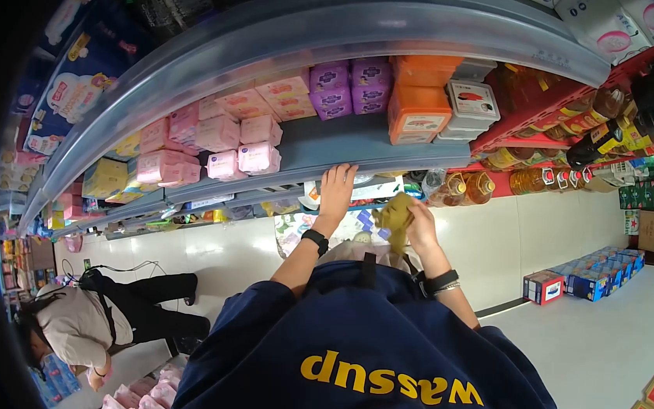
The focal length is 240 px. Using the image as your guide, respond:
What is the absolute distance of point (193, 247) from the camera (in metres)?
1.582

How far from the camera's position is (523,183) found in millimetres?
1065

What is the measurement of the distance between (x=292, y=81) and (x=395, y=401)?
48.4 centimetres

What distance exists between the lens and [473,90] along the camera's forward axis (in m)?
0.362

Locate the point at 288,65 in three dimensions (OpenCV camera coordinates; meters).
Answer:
(-0.030, -0.098, 0.149)

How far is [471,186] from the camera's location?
110.3 centimetres

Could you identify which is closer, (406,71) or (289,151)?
(406,71)

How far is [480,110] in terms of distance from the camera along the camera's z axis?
0.354 metres

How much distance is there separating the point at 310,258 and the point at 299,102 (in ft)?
1.074

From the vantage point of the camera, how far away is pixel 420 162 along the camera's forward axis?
54.3 cm

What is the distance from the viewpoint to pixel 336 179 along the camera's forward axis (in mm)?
519

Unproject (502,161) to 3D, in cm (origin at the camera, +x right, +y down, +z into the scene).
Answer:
(64.8, -17.1, 71.2)

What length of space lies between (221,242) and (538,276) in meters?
2.265

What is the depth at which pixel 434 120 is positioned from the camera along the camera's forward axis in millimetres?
402

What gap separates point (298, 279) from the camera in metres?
0.402

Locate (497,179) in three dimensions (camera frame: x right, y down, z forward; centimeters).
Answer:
(112.8, -18.1, 130.9)

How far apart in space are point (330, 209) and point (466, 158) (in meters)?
0.372

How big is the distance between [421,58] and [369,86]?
11.9 centimetres

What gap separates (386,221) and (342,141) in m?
0.217
